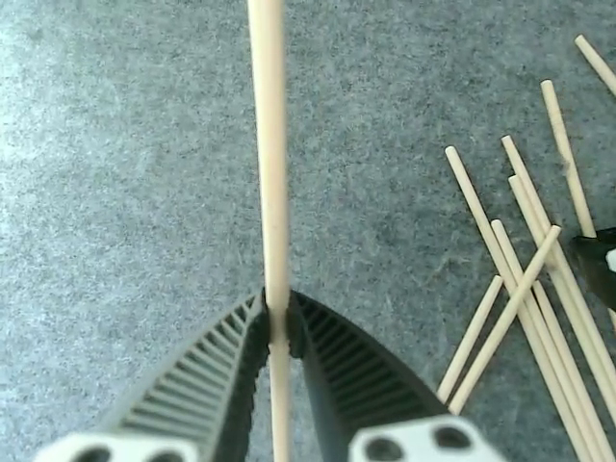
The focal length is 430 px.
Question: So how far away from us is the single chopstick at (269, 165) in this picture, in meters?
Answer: 0.103 m.

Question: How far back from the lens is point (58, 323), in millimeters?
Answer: 244 mm.

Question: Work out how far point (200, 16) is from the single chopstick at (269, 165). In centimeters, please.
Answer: 20.3 cm.

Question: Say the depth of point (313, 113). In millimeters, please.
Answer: 250 mm.

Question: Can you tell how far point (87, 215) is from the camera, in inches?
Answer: 9.9 in.

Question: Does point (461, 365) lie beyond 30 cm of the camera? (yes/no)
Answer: No.

